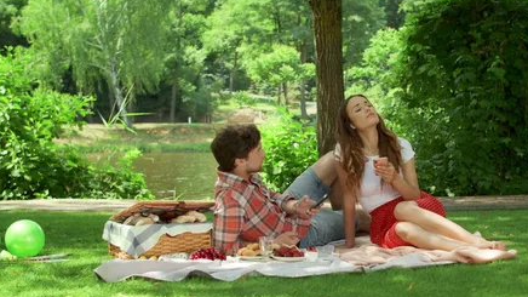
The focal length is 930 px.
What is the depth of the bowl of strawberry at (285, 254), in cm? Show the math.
Edge pixels: (270, 255), (305, 255)
True span ≈ 22.2 cm
Apparent span = 305 - 270 = 35 px
Distance from the camera = focal length * true span / apparent span = 930 * 22.2 / 35 = 589.9 cm
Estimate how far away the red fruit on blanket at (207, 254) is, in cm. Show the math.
Edge pixels: (189, 256), (226, 256)
True span ≈ 24.1 cm
Apparent span = 226 - 189 = 37 px
Distance from the camera = focal length * true span / apparent span = 930 * 24.1 / 37 = 605.8 cm
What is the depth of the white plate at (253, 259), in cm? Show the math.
Edge pixels: (237, 258), (269, 258)
True span ≈ 20.4 cm
Apparent span = 269 - 237 = 32 px
Distance from the camera = focal length * true span / apparent span = 930 * 20.4 / 32 = 592.9 cm
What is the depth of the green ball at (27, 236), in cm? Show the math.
Edge pixels: (4, 238), (45, 238)
True span ≈ 28.5 cm
Apparent span = 45 - 4 = 41 px
Distance from the camera = focal length * true span / apparent span = 930 * 28.5 / 41 = 646.5 cm
